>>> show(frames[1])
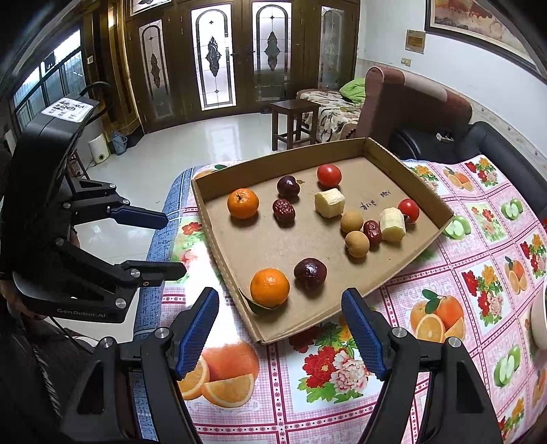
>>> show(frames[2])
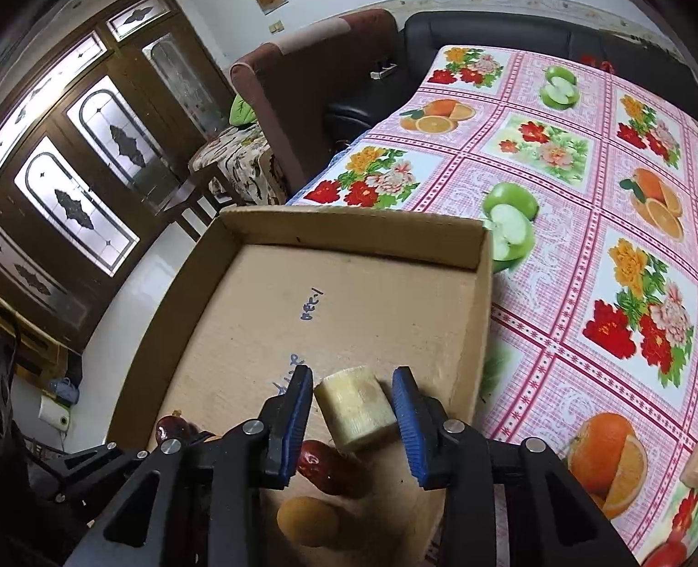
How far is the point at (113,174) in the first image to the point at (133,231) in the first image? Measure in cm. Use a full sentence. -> Taking depth into account, the point at (113,174) in the first image and the point at (133,231) in the first image are 126.4 centimeters apart.
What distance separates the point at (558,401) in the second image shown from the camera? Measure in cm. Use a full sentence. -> The point at (558,401) in the second image shown is at a depth of 10.3 centimeters.
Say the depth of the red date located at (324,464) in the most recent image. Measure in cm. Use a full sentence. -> The camera sees the red date located at (324,464) in the most recent image at a depth of 10.6 centimeters.
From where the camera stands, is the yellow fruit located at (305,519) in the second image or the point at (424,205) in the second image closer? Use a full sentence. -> Comparing the yellow fruit located at (305,519) in the second image with the point at (424,205) in the second image, the nearer to the camera is the yellow fruit located at (305,519) in the second image.
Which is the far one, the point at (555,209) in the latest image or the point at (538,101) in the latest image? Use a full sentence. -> Comparing the point at (555,209) in the latest image with the point at (538,101) in the latest image, the object at greater depth is the point at (538,101) in the latest image.
